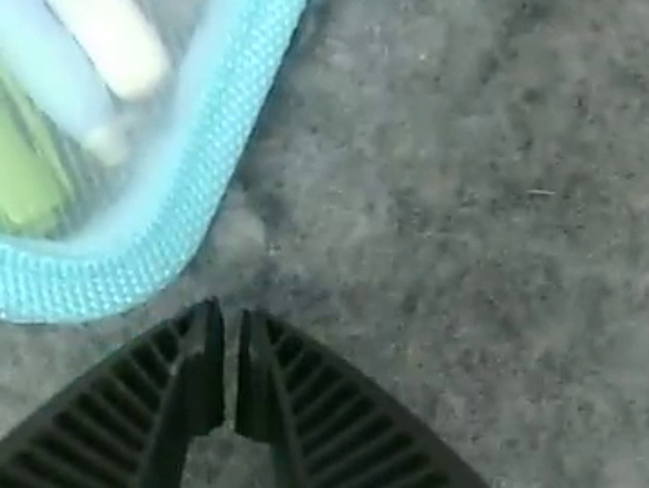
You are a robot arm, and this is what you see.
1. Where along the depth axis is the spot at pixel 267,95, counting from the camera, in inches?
5.6
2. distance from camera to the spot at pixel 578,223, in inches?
5.9
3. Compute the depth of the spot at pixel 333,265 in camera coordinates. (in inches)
5.6
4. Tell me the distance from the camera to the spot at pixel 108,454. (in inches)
3.8
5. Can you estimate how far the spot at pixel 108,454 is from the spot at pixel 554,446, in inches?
3.3
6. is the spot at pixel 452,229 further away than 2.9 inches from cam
Yes.
